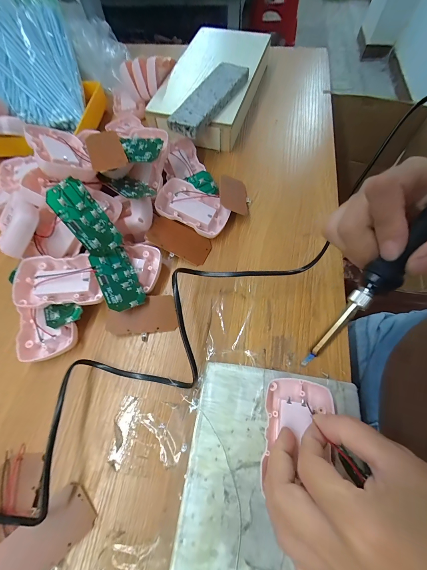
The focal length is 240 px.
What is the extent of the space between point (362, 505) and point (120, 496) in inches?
7.13

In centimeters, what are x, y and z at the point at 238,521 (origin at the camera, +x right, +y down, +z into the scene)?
(1.9, 17.8, 18.3)

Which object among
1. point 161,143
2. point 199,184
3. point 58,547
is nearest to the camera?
point 58,547

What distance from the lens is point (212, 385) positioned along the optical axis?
0.739 feet

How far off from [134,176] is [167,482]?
32.6cm

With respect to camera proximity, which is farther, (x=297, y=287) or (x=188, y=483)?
(x=297, y=287)

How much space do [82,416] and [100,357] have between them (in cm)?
5.3

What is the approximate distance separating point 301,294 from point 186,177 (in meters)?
0.212

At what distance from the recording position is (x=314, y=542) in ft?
0.426

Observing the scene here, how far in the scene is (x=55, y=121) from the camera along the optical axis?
0.366 meters

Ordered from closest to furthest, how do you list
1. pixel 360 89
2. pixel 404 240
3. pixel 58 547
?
pixel 404 240
pixel 58 547
pixel 360 89

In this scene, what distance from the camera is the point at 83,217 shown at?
9.41 inches

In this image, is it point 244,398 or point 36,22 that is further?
point 36,22

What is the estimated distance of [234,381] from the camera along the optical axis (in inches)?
8.92

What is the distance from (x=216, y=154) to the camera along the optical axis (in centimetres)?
38.1

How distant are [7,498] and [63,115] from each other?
1.523ft

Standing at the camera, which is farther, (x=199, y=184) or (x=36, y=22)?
(x=36, y=22)

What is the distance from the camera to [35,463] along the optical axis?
20.8 centimetres

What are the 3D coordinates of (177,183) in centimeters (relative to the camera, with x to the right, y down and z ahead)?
(-4.6, -12.8, 30.7)

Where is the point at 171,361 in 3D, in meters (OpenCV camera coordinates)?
(-0.042, 0.076, 0.241)

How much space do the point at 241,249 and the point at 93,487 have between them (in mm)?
268

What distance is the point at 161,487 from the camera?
199 millimetres

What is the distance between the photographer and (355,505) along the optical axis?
0.386ft
